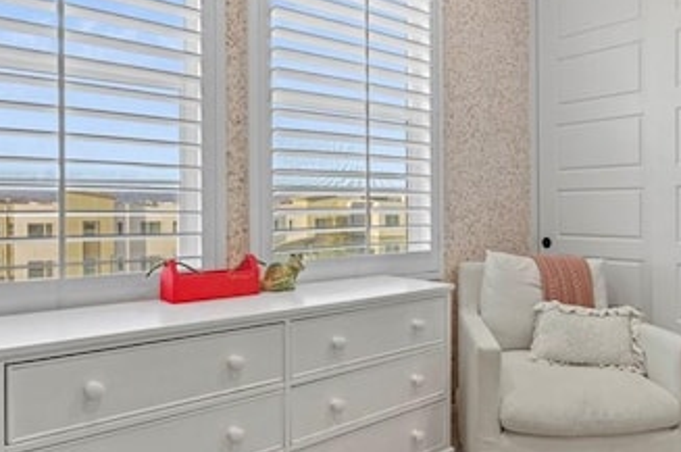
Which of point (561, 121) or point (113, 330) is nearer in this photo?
point (113, 330)

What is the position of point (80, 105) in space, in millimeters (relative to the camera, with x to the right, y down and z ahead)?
(-772, -370, 1991)

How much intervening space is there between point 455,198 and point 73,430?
77.4 inches

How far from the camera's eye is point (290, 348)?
1931 millimetres

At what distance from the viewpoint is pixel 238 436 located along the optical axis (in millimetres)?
1824

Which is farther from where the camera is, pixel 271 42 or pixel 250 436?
pixel 271 42

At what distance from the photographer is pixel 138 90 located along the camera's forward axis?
208cm

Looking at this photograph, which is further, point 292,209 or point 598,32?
point 598,32

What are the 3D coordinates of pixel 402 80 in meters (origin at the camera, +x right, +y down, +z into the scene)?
(0.30, -0.68, 2.80)

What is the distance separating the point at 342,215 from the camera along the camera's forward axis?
260 cm

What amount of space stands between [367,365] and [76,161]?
112cm

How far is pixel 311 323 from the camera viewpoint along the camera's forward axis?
198cm

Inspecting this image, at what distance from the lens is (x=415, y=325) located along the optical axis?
226 cm

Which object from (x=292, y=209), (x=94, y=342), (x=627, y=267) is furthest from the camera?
(x=627, y=267)

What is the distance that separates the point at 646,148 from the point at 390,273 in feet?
4.62

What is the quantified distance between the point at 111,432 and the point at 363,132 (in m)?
1.52

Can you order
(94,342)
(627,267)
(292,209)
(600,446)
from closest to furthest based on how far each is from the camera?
(94,342)
(600,446)
(292,209)
(627,267)

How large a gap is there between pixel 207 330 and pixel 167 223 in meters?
0.54

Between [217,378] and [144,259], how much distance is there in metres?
0.55

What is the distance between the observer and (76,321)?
1.77m

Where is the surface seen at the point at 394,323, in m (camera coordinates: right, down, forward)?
(0.21, 0.35, 2.21)

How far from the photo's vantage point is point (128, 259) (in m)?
2.11

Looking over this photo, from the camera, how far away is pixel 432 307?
2.32 meters
